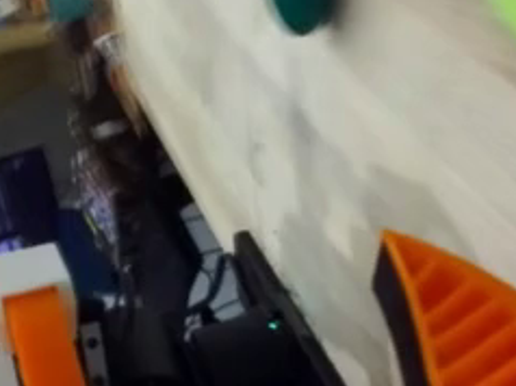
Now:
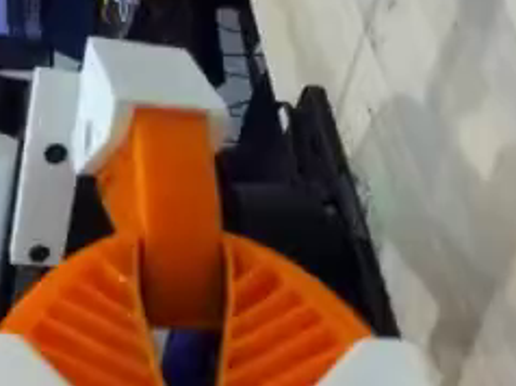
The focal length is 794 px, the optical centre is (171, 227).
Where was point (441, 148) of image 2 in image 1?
[321, 244]
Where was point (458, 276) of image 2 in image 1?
[366, 340]
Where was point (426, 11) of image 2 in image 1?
[277, 147]
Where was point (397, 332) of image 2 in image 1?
out of view
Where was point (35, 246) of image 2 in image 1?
out of view
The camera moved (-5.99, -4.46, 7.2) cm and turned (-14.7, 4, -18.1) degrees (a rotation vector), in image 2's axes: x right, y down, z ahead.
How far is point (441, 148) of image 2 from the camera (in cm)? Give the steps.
Same point in image 1: (321, 244)
Lens distortion: small
With the camera's turn undone = (321, 244) rotated by (14.7, -4, 18.1) degrees = (287, 79)
Shift in x = 287 − 441 = -154 px
Pixels from centre = 287 − 171 = 116 px
Depth = (focal length × move right − pixels from centre × move ahead) / shift = (794 × (-5.99) − 116 × 7.2) / (-154) = (-4756.06 − 835.2) / (-154) = -5591.26 / (-154) = 36.3 cm
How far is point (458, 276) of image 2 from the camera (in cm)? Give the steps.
Same point in image 1: (366, 340)
Lens distortion: small
With the camera's turn undone = (366, 340) rotated by (14.7, -4, 18.1) degrees = (295, 183)
Shift in x = 295 − 458 = -163 px
Pixels from centre = 295 − 171 = 124 px
Depth = (focal length × move right − pixels from centre × move ahead) / shift = (794 × (-5.99) − 124 × 7.2) / (-163) = (-4756.06 − 892.8) / (-163) = -5648.86 / (-163) = 34.7 cm
